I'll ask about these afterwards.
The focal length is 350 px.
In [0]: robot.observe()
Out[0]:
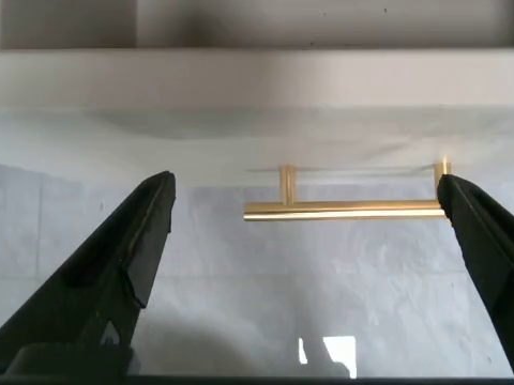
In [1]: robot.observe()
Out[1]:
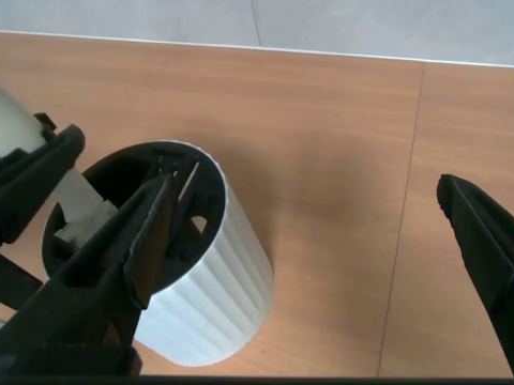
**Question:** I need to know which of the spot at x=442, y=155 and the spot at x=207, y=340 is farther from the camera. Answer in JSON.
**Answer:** {"value": "spot at x=442, y=155"}

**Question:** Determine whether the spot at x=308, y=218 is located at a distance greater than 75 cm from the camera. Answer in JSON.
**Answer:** {"value": false}

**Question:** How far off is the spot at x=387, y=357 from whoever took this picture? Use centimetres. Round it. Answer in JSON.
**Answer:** {"value_cm": 37}

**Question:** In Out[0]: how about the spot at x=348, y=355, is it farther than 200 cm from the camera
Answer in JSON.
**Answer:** {"value": false}

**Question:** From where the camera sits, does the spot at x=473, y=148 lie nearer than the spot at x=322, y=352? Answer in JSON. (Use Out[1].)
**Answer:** {"value": false}

